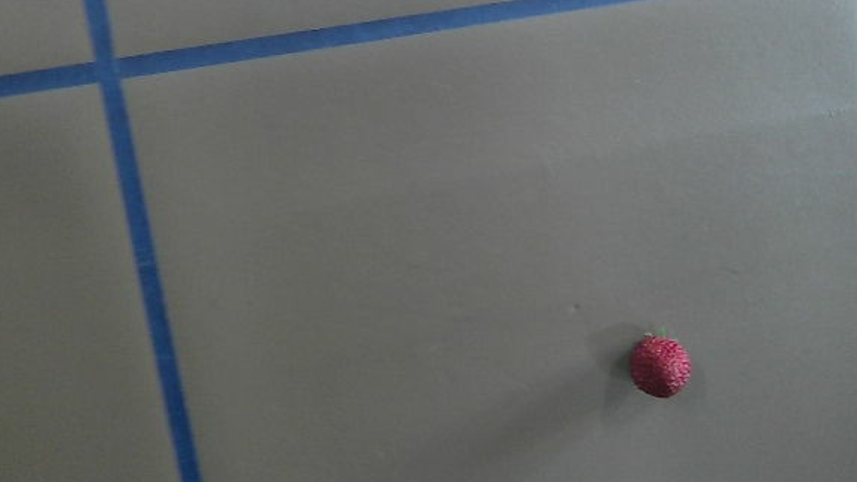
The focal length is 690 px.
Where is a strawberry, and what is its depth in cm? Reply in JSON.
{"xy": [658, 358], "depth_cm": 34.6}
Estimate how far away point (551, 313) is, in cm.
36.3
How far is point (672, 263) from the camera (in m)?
0.371
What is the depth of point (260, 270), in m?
0.339
